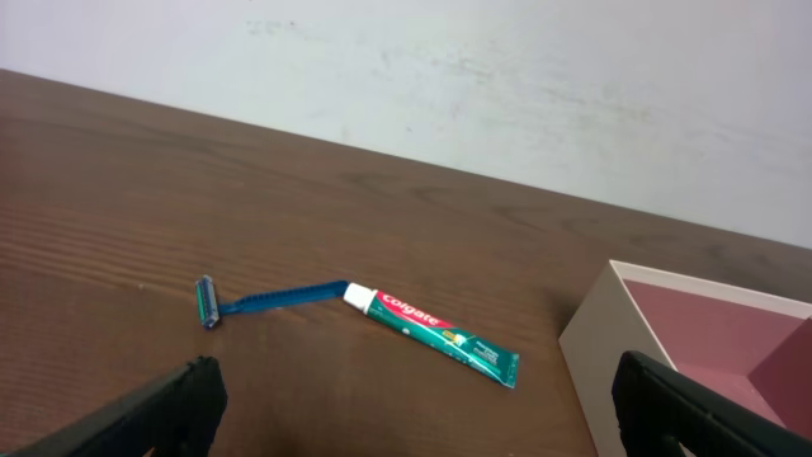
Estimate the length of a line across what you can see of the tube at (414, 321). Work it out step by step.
Real size ≈ 14.4 cm
Opposite edges: (348, 288), (515, 372)
Size in pixels = √((515 - 348)² + (372 - 288)²) = 187 px
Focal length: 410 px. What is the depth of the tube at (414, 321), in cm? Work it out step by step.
Distance from the camera = focal length · real size / size in pixels = 410 · 14.4 / 187 = 31.6 cm
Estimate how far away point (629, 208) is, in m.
0.662
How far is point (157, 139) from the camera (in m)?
0.499
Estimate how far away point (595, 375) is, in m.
0.305
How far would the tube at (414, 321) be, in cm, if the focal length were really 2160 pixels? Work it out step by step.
Distance from the camera = focal length · real size / size in pixels = 2160 · 14.4 / 187 = 166.3 cm
